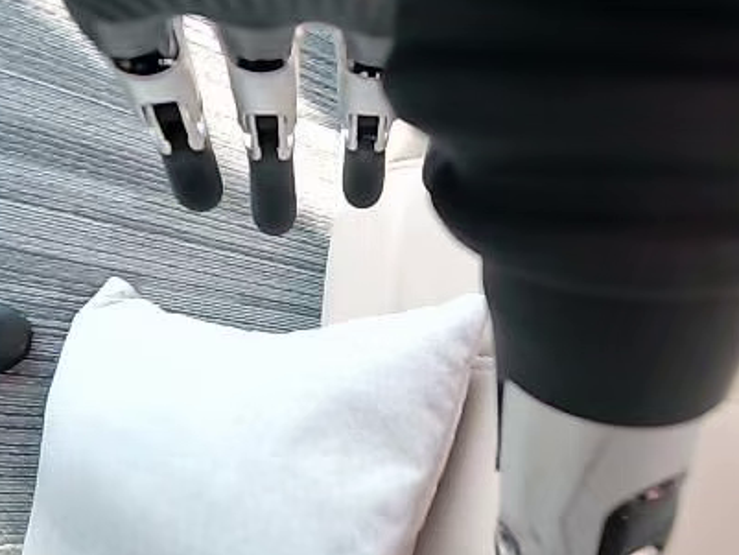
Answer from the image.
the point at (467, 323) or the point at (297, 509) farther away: The point at (467, 323).
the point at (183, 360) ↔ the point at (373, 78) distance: 32.3 centimetres.
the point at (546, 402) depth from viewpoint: 6.7 centimetres.
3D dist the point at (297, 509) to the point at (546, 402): 27.2 centimetres.
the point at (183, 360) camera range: 40.8 centimetres.
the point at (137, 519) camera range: 35.2 centimetres.
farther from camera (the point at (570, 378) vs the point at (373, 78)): The point at (373, 78).
